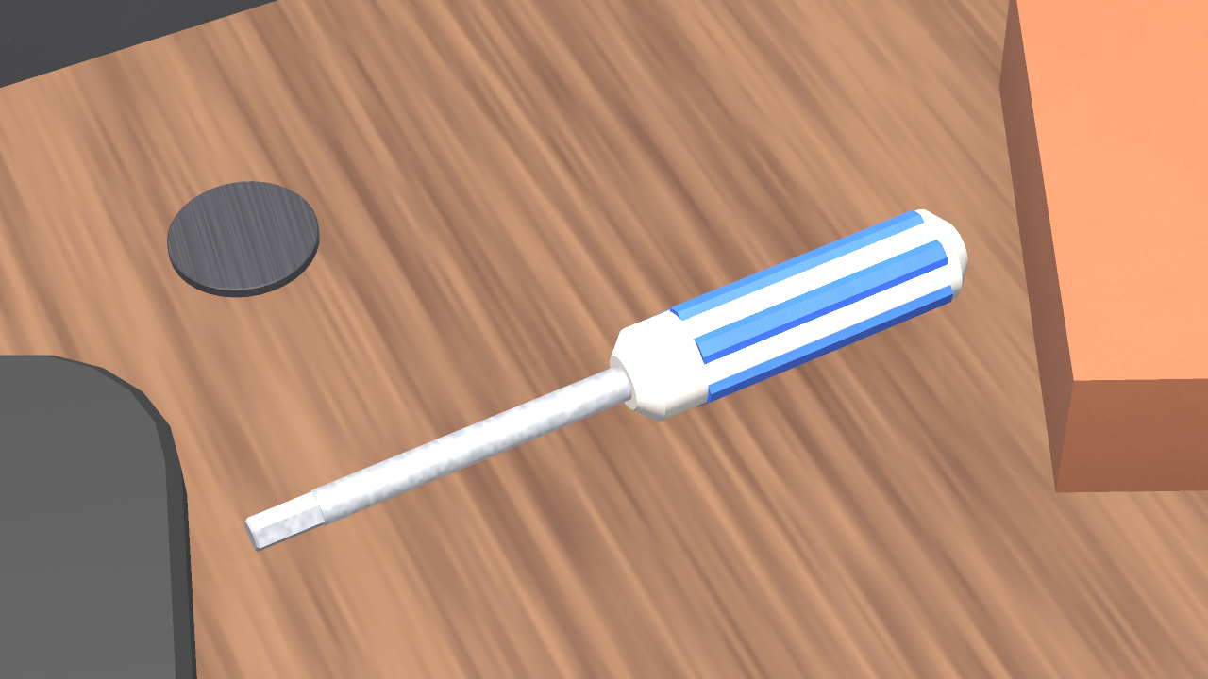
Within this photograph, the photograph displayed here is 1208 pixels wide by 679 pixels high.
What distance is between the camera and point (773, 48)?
0.455 meters

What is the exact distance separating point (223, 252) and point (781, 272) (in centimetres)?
8.7

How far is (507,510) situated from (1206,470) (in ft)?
0.323

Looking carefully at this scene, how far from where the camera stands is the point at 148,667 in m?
0.362

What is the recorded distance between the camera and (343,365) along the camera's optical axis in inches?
16.15

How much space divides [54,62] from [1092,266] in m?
0.475

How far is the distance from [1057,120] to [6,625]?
0.549 feet

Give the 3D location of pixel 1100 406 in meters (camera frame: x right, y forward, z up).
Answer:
(0.068, 0.377, -0.009)

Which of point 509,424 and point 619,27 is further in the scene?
point 619,27

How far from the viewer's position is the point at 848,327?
40.1 cm

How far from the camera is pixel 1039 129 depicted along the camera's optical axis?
0.406 metres

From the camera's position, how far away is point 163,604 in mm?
369

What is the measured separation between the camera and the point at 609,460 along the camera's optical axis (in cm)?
39.7

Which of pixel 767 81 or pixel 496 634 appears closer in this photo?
pixel 496 634

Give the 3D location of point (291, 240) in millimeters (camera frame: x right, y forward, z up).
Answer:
(-48, 425, 15)

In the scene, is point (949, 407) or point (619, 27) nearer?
point (949, 407)

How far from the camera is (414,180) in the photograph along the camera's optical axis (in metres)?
0.436
